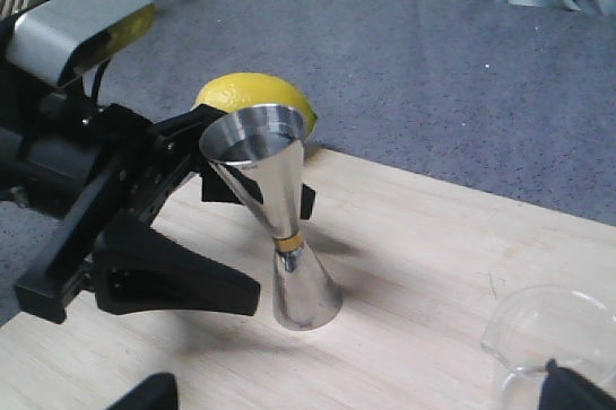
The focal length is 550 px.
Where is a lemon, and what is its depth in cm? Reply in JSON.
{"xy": [230, 93], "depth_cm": 38.4}
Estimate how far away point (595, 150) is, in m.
0.41
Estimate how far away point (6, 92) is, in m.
0.23
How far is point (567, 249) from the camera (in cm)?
32.2
